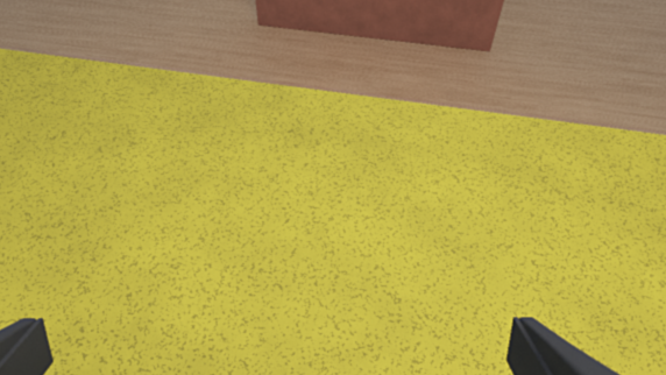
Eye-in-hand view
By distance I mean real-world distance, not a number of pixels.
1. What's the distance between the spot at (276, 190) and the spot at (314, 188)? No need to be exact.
Best guess: 3 cm.
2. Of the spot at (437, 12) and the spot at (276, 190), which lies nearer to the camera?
Pretty sure it's the spot at (276, 190).
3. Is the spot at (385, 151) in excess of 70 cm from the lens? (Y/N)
N
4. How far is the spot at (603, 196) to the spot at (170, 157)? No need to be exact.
Close to 39 cm.
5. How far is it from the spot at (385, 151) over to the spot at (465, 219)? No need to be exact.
10 cm
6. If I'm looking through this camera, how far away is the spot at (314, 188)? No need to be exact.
It's 43 cm away.
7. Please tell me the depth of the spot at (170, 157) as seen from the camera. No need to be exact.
Around 46 cm.
